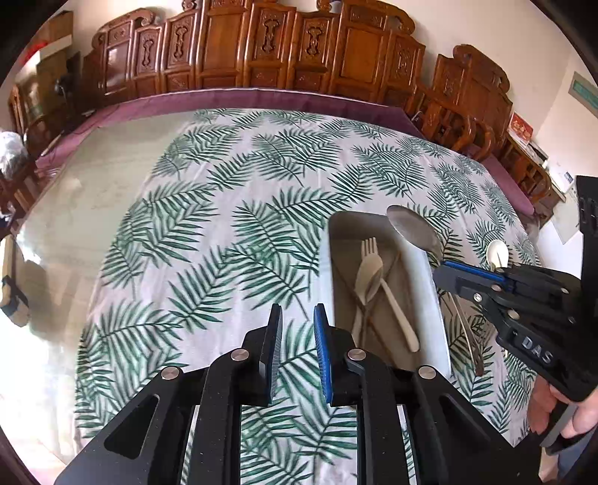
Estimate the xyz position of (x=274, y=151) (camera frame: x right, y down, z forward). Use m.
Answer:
(-0.046, -0.193, 0.399)

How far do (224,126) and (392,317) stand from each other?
19.58 inches

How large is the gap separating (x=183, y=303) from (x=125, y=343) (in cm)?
8.9

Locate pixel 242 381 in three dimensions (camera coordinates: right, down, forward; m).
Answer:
(-0.020, 0.045, 0.071)

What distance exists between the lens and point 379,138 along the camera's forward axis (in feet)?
1.640

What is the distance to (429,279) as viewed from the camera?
0.745ft

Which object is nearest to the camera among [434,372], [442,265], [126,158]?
[434,372]

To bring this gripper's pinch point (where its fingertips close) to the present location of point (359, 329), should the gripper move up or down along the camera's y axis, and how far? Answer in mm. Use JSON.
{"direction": "down", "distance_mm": 48}

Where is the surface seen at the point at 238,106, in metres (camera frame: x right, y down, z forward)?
(-0.239, -0.588, 0.753)

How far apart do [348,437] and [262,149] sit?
1.511 feet

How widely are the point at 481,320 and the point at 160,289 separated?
0.447 meters

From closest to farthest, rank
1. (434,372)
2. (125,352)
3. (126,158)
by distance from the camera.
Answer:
(434,372) → (125,352) → (126,158)

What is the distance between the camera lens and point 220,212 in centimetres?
30.3

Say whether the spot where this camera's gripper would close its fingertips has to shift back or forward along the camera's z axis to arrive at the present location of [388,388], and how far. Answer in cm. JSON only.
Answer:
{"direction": "back", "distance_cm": 7.1}

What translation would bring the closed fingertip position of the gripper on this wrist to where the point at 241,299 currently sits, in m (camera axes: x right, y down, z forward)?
(-0.062, 0.014, 0.111)

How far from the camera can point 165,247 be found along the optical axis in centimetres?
26.2

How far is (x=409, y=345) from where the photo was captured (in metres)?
0.228

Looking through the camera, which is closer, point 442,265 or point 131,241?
point 442,265

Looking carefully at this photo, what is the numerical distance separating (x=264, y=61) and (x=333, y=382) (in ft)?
4.178

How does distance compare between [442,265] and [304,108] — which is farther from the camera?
[304,108]

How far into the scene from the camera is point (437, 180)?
1.451 feet

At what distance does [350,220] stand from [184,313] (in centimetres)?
21.6

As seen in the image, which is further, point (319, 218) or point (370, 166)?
point (370, 166)

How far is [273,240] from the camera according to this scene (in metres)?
0.289

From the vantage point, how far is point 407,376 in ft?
0.221

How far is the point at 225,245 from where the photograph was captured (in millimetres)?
276

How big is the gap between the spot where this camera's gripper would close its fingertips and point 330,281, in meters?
0.082
